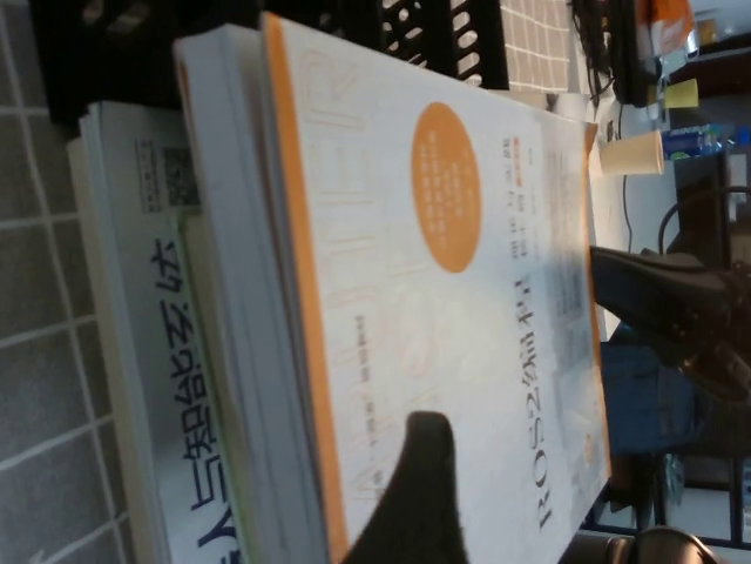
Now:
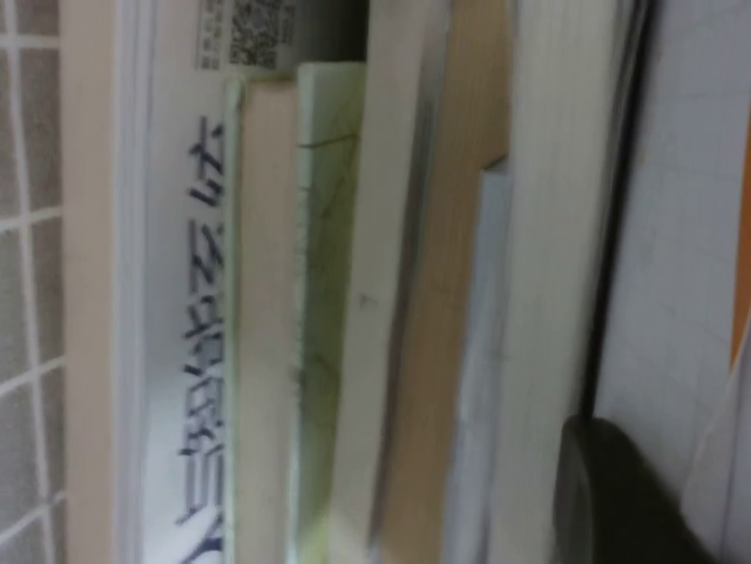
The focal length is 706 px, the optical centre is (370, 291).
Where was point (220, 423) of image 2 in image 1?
[213, 440]
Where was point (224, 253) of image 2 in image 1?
[191, 321]
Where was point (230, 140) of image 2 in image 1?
[179, 250]
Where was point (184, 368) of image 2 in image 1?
[176, 397]
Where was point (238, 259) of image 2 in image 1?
[202, 323]
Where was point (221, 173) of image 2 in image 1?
[177, 270]
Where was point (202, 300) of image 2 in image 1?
[180, 352]
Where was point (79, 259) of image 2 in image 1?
[108, 345]
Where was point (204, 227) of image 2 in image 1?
[172, 305]
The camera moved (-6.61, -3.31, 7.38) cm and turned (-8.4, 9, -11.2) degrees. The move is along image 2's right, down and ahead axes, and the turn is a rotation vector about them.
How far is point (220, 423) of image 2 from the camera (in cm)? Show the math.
Match in image 1: (213, 440)
Lens distortion: small
Corrected for the turn = (213, 440) rotated by (8.4, -9, 11.2) degrees = (78, 294)
Disparity in x = 78 - 220 = -142 px
Pixels from centre = 78 - 370 = -292 px
Depth = (focal length * move right - pixels from centre * move ahead) / disparity = (706 * (-6.61) - (-292) * 7.38) / (-142) = (-4666.66 - (-2154.96)) / (-142) = -2511.7 / (-142) = 17.7 cm
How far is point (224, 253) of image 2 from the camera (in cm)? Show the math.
Match in image 1: (191, 321)
Lens distortion: small
Corrected for the turn = (191, 321) rotated by (8.4, -9, 11.2) degrees = (73, 167)
Disparity in x = 73 - 224 = -151 px
Pixels from centre = 73 - 370 = -297 px
Depth = (focal length * move right - pixels from centre * move ahead) / disparity = (706 * (-6.61) - (-297) * 7.38) / (-151) = (-4666.66 - (-2191.86)) / (-151) = -2474.8 / (-151) = 16.4 cm
